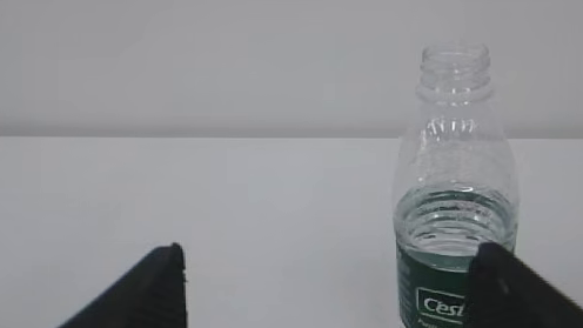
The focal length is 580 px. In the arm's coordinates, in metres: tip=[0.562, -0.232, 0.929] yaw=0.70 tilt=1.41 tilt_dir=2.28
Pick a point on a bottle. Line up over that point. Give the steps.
Bottle: at (455, 182)
Where the gripper would land: below the picture
Gap right in the picture ≈ 0.060 m
Gap up in the picture ≈ 0.125 m
Picture right, in the arm's axes = (cos(yaw), sin(yaw)) = (cos(0.70), sin(0.70)) = (0.765, 0.644)
Picture up, in the arm's axes = (-sin(yaw), cos(yaw)) = (-0.644, 0.765)
Move = gap right × picture right + gap up × picture up = 0.060 × (0.765, 0.644) + 0.125 × (-0.644, 0.765) = (-0.035, 0.134) m
Goal = tip + move = (0.562, -0.232) + (-0.035, 0.134) = (0.527, -0.098) m
Length of the move = √((-0.035)² + 0.134²) = 0.138 m
Lined up already (within 0.02 m)? 0.138 ≥ 0.02, so no
